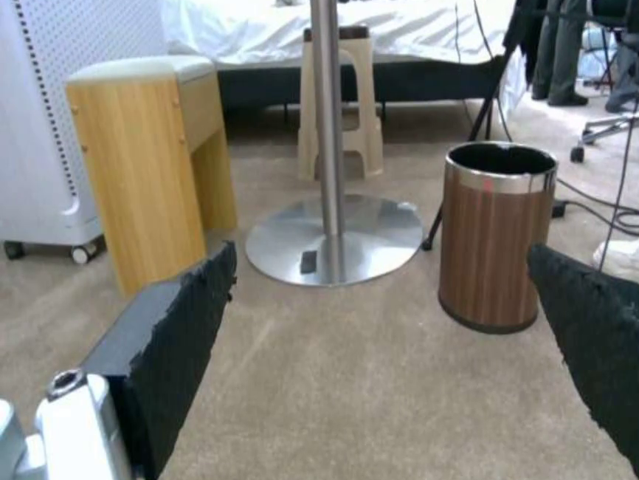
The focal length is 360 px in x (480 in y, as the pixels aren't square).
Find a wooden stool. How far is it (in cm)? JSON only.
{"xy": [148, 120], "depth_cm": 79.3}
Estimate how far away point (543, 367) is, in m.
0.645
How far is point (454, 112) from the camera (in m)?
2.622
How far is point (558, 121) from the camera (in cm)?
229.6
